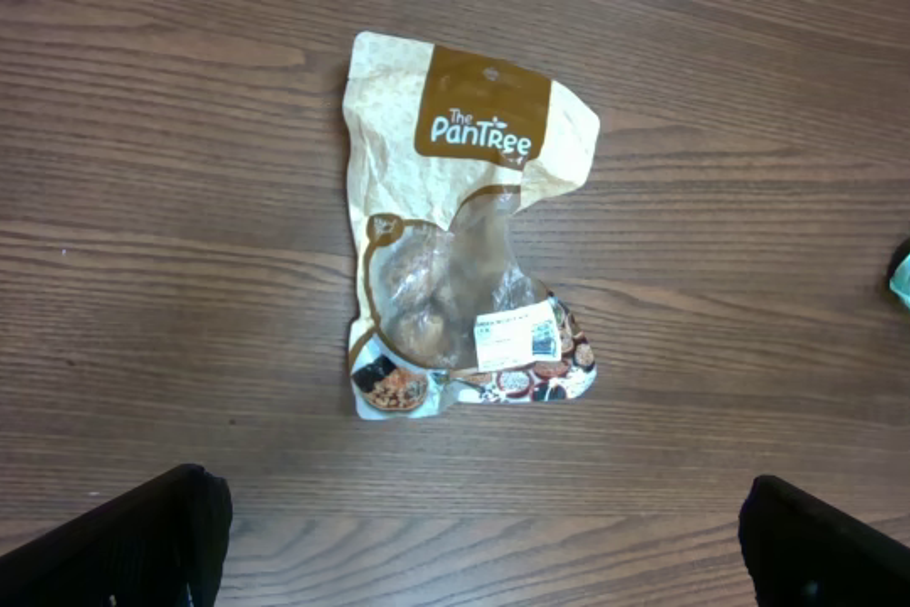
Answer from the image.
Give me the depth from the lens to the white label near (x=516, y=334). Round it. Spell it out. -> thirty-one centimetres
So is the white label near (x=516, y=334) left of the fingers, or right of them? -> right
